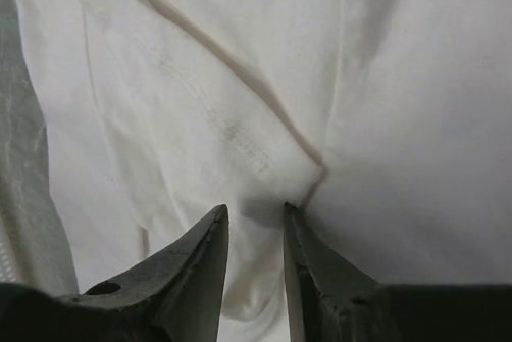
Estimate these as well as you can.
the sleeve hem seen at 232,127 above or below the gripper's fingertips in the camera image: above
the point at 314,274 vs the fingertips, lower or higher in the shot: lower
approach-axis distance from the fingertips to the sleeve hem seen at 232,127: 1.2 inches
